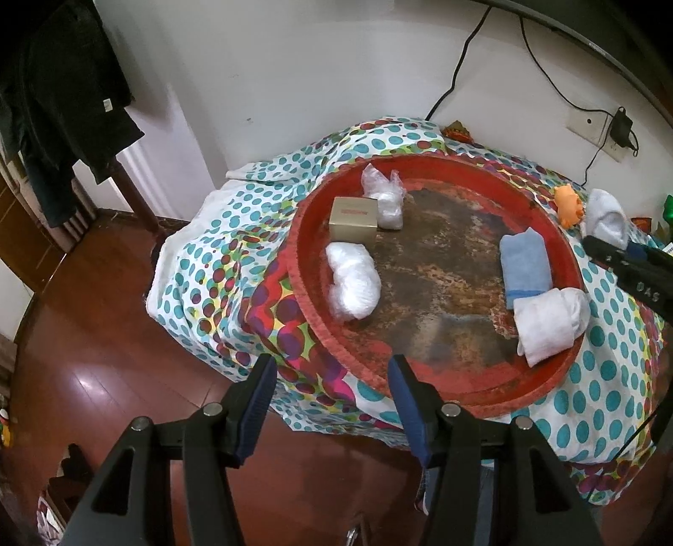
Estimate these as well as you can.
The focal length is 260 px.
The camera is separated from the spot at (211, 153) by 72.9 cm.
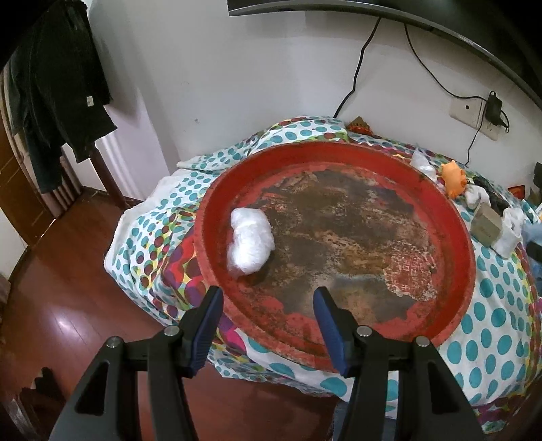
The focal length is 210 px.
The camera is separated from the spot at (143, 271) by 36.0 cm.
